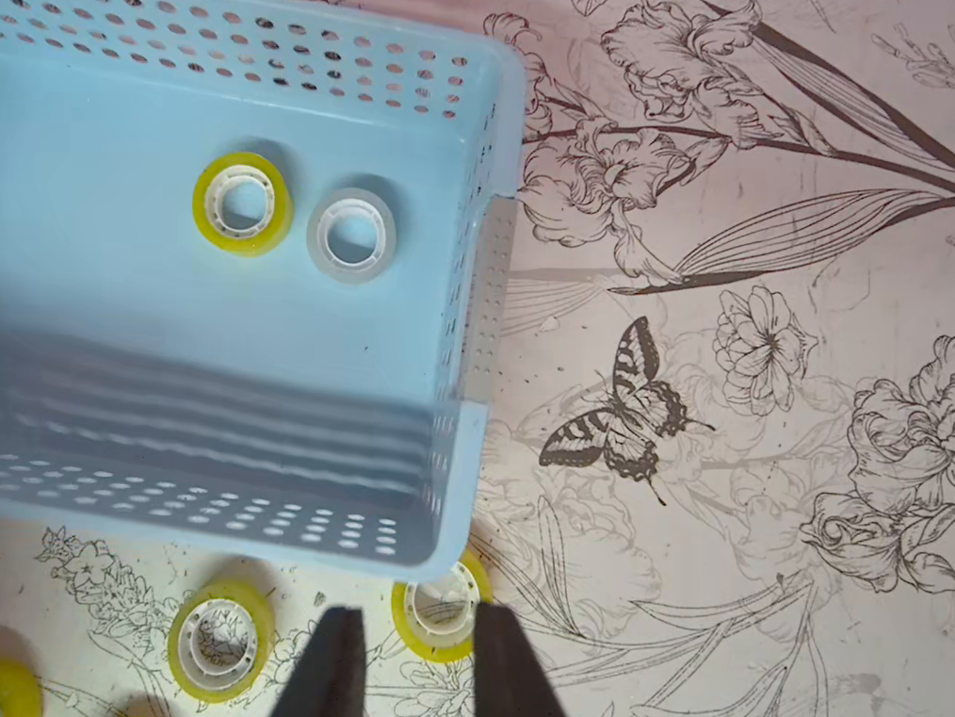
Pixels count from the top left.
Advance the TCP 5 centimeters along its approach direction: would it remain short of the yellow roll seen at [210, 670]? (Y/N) Y
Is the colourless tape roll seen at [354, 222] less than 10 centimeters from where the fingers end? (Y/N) N
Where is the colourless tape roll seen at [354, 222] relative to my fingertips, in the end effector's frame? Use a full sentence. The hand-frame displacement from the fingertips to the colourless tape roll seen at [354, 222] is 3.8 centimeters left, 3.7 centimeters down and 26.0 centimeters forward.
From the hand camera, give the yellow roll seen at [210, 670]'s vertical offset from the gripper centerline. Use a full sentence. The vertical component of the yellow roll seen at [210, 670]'s offset from the gripper axis, in the wrist image, is 19.1 centimeters down.
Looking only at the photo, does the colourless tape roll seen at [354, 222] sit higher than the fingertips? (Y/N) Y.
